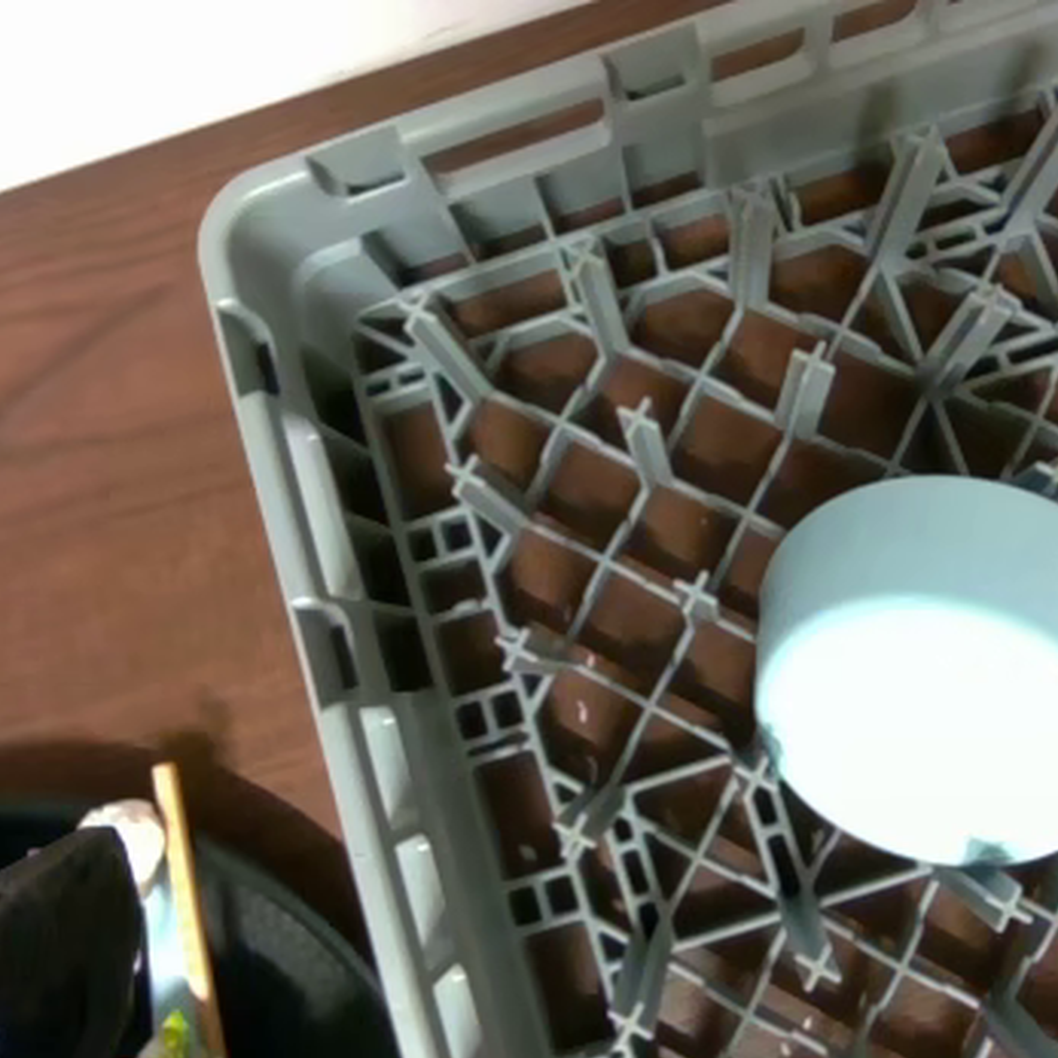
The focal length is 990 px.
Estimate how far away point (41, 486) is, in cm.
40.1
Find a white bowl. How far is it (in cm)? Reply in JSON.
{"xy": [961, 666], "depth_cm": 24.8}
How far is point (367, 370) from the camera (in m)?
0.382
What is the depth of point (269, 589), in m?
0.387
